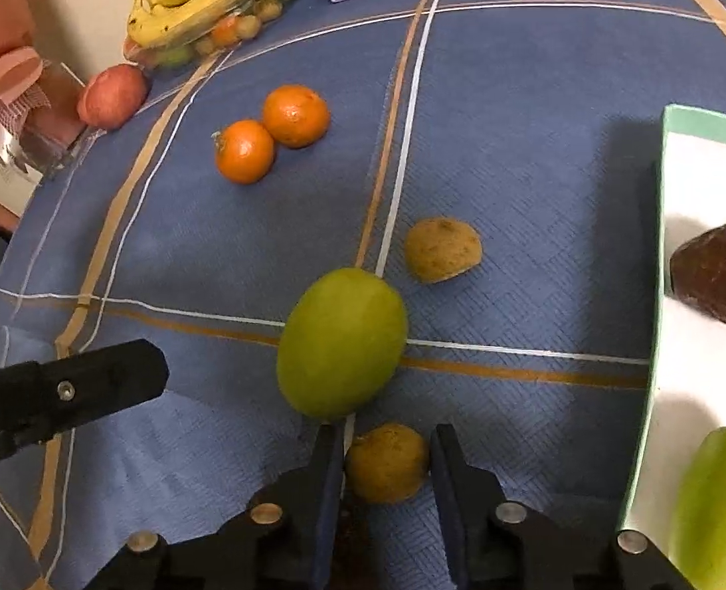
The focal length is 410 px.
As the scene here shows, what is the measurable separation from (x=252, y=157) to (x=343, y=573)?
189mm

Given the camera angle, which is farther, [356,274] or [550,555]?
[356,274]

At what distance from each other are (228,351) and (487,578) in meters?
0.145

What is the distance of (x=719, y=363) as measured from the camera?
93 millimetres

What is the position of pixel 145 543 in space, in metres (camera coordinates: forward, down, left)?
(0.062, 0.048, 0.045)

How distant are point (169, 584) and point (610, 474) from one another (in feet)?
0.397

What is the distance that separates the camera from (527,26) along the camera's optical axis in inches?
7.27

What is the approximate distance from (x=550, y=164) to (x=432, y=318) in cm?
8.0

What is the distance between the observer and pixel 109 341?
0.219m

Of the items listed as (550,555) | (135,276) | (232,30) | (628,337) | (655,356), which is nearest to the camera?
(550,555)

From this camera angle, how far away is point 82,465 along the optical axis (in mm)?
192

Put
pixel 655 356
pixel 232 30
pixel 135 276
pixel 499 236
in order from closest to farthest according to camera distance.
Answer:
pixel 655 356 → pixel 499 236 → pixel 135 276 → pixel 232 30

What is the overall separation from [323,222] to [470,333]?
85 mm

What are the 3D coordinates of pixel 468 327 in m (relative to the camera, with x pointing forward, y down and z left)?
(0.136, 0.011, -0.036)

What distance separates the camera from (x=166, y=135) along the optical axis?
0.292m

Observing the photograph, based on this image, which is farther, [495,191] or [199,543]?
[495,191]

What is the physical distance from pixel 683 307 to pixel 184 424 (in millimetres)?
208

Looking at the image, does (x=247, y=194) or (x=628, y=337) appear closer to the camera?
(x=628, y=337)

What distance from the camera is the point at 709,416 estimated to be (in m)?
0.088

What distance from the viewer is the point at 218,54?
0.338 m

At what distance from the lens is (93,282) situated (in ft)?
0.839

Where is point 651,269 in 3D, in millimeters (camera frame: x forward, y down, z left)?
(116, -11, -100)

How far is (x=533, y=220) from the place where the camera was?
141 millimetres
